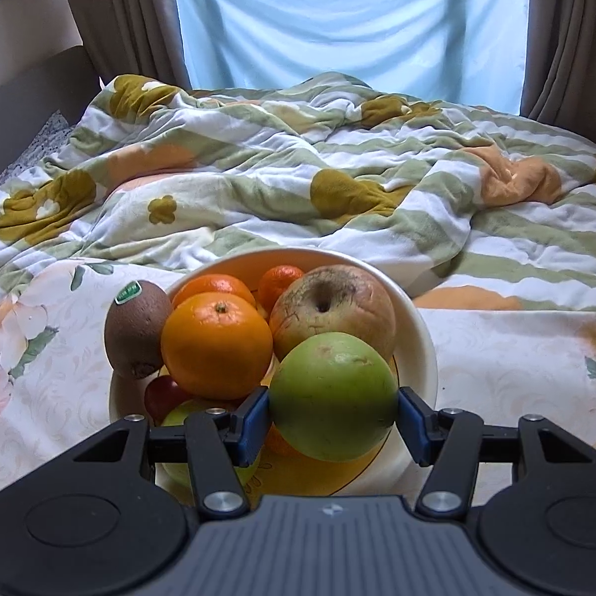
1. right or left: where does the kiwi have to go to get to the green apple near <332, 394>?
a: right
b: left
a: right
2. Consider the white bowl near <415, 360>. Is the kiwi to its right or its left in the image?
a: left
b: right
a: left
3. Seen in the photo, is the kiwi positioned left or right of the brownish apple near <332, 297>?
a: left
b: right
a: left
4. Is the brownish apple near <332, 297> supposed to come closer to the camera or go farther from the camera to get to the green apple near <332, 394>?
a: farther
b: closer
b: closer
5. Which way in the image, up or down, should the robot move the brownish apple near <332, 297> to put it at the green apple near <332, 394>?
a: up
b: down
b: down
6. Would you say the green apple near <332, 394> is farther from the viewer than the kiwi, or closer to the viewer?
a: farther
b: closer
b: closer
